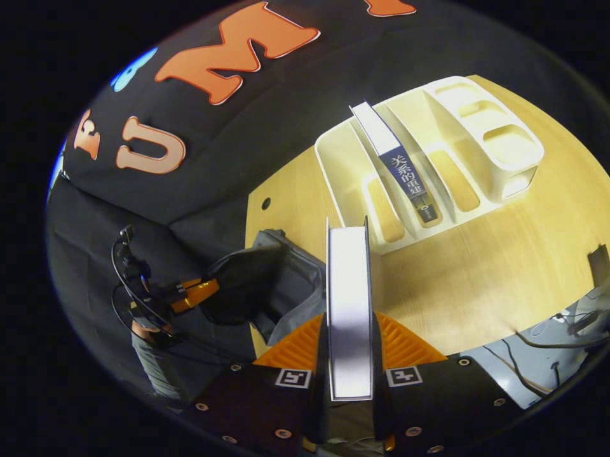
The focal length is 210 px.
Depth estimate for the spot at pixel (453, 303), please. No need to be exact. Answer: Around 28cm.
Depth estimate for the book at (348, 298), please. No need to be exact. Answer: Around 14cm.
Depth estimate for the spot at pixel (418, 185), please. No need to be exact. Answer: Around 23cm.
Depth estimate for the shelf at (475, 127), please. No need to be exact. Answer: Around 20cm.
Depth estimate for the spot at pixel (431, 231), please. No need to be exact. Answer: Around 35cm.
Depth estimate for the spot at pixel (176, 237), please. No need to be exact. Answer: Around 102cm.
